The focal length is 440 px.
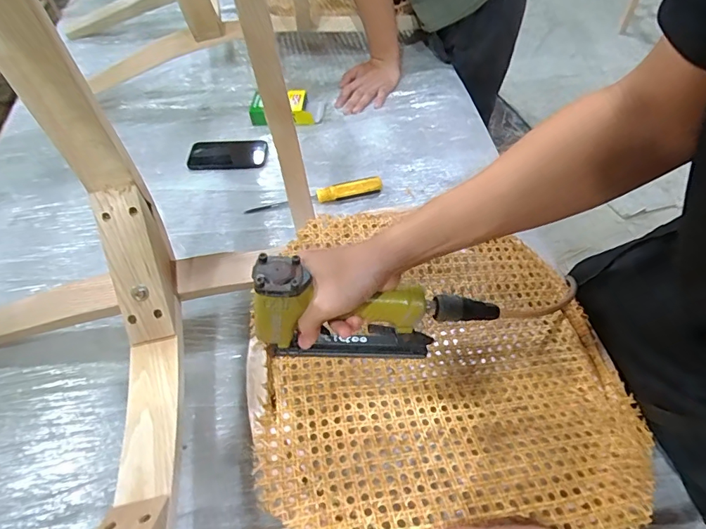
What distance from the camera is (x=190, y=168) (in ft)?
2.787

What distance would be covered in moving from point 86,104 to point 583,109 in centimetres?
45.9

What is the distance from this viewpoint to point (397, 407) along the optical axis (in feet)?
1.620

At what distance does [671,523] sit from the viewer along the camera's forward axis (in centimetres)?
46.6

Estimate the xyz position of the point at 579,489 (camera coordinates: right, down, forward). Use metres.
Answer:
(0.219, 0.217, 0.422)

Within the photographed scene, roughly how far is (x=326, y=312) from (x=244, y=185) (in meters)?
0.486

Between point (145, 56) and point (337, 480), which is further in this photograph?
point (145, 56)

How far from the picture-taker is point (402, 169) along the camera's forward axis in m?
0.822

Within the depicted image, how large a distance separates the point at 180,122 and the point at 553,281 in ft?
2.589

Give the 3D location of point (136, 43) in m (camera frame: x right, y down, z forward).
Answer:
(-0.572, -0.585, 1.191)

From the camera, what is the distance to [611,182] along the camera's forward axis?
368 millimetres

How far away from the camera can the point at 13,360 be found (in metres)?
0.624

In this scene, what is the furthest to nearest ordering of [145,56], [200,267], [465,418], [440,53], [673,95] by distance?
1. [440,53]
2. [145,56]
3. [200,267]
4. [465,418]
5. [673,95]

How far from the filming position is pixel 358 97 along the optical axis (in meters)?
0.950

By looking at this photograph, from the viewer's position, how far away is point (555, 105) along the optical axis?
2246mm

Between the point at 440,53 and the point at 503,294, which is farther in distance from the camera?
the point at 440,53

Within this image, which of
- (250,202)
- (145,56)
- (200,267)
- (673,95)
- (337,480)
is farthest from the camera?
(145,56)

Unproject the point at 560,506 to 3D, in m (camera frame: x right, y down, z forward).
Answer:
(0.194, 0.227, 0.411)

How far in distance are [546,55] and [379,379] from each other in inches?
103.54

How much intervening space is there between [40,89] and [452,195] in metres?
0.391

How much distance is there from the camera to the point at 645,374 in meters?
0.444

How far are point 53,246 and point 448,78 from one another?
33.24 inches
